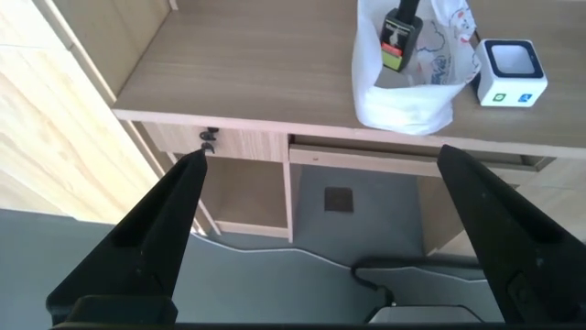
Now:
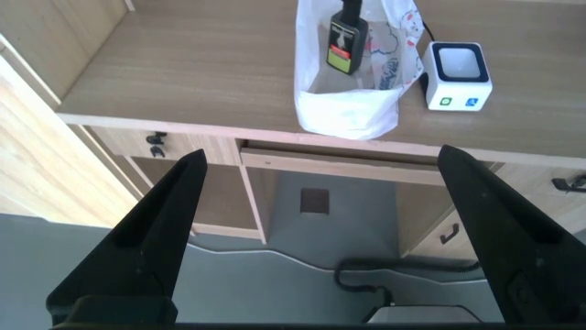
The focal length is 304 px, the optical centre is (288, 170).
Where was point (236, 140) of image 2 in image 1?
[288, 136]
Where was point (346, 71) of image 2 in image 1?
[396, 69]
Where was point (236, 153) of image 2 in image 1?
[285, 149]
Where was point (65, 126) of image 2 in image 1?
[116, 123]
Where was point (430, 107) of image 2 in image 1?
[483, 103]
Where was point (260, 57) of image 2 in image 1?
[307, 54]
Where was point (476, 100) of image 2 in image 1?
[530, 96]
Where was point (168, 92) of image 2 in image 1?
[221, 88]
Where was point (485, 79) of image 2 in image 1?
[540, 75]
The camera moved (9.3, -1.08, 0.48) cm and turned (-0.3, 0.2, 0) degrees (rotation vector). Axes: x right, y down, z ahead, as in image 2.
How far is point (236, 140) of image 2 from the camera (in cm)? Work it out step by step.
In image 1: (288, 136)
Lens distortion: small
Corrected for the turn = (288, 136) rotated by (0.3, -0.2, 0) degrees = (287, 134)
Shift in x = 287 - 236 = 51 px
Pixels from centre = 287 - 288 = -1 px
Depth = (focal length * move right - pixels from centre * move ahead) / shift = (304 * 9.3 - (-1) * 0.48) / 51 = (2827.2 - (-0.48)) / 51 = 2827.68 / 51 = 55.4 cm
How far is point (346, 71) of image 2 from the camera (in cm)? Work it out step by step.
In image 1: (396, 69)
Lens distortion: small
Corrected for the turn = (396, 69) rotated by (0.3, -0.2, 0) degrees = (395, 67)
Shift in x = 395 - 346 = 49 px
Pixels from centre = 395 - 288 = 107 px
Depth = (focal length * move right - pixels from centre * move ahead) / shift = (304 * 9.3 - 107 * 0.48) / 49 = (2827.2 - 51.36) / 49 = 2775.84 / 49 = 56.6 cm
